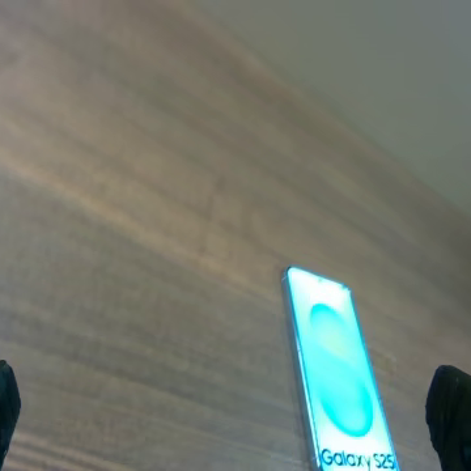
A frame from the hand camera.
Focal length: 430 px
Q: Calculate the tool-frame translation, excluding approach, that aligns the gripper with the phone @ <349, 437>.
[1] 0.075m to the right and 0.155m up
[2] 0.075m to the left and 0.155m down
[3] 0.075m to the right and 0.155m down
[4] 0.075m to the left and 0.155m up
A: [3] 0.075m to the right and 0.155m down
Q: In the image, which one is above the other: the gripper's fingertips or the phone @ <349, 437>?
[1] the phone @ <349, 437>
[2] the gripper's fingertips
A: [2] the gripper's fingertips
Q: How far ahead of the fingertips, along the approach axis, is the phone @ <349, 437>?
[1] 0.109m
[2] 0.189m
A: [1] 0.109m
